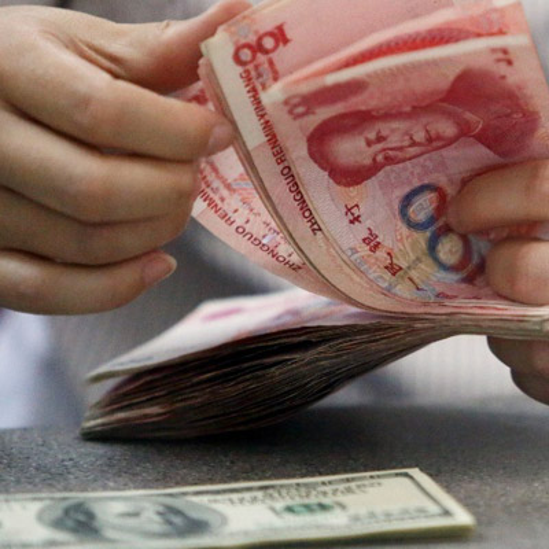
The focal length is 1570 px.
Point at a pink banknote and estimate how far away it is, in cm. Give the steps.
Position in the image: (244, 213)
Edge pixels: (179, 95), (327, 295)
Size in the image = √((327 − 179)² + (295 − 95)²) = 249 px
Actual size ≈ 6.3 cm
Depth = focal length × actual size / size in the image = 1570 × 6.3 / 249 = 39.7 cm
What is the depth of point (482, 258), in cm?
39.7
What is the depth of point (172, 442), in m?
0.387
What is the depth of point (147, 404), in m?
0.388
